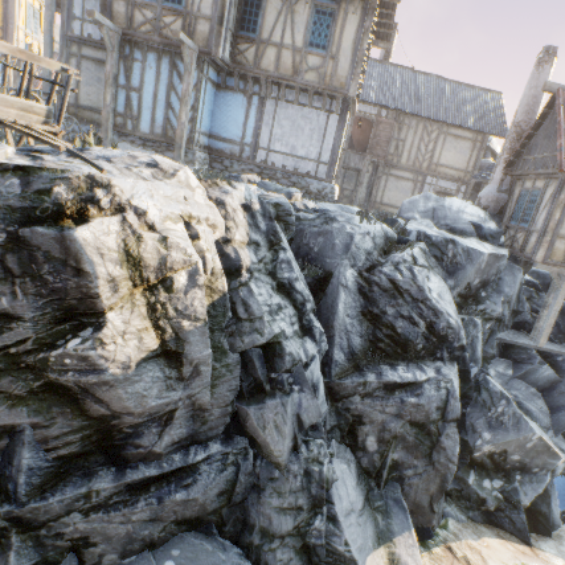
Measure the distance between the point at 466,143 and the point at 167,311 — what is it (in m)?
24.1

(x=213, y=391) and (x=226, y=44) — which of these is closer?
(x=213, y=391)

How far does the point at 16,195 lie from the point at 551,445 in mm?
15509

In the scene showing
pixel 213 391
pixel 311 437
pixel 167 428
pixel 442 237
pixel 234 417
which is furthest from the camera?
pixel 442 237

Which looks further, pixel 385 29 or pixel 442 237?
pixel 385 29

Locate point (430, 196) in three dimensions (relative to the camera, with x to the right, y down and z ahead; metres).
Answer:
(5.97, -3.37, 16.85)

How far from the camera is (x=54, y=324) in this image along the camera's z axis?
586 cm

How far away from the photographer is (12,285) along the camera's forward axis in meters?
5.51

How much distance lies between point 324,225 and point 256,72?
765 cm

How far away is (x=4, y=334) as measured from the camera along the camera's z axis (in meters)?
5.60

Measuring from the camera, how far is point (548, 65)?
1717 centimetres

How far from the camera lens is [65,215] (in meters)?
5.65

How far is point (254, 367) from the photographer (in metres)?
7.88

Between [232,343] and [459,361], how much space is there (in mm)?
7567

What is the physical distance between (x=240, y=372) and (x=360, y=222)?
5632mm

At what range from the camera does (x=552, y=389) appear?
15.5 metres

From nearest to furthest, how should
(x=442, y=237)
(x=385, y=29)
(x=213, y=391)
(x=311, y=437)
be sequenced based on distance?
(x=213, y=391), (x=311, y=437), (x=442, y=237), (x=385, y=29)

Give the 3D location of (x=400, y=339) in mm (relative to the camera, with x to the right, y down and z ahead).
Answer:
(3230, 1574, 11189)

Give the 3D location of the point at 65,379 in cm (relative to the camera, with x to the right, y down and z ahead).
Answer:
(-296, 136, 598)

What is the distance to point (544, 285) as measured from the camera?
18819 mm

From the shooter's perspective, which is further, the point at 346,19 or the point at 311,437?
the point at 346,19

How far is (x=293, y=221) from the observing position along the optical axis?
11.2 m

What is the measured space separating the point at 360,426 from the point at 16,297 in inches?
298
